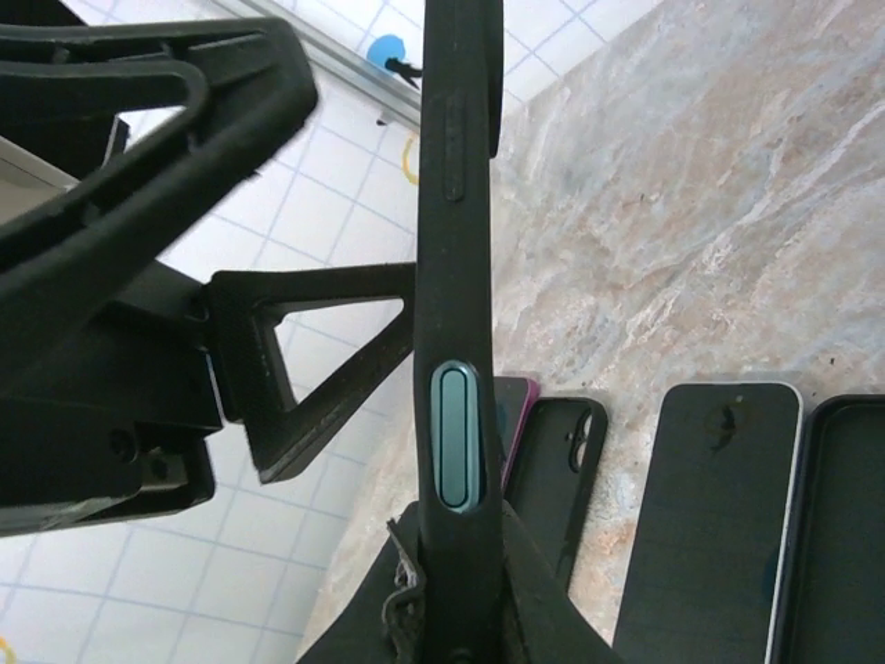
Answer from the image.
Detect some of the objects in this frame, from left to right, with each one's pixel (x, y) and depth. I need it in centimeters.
- black smartphone: [515, 397]; 39.0 cm
- black phone case: [549, 487]; 32.9 cm
- black smartphone: [703, 585]; 21.9 cm
- black phone case: [831, 609]; 18.2 cm

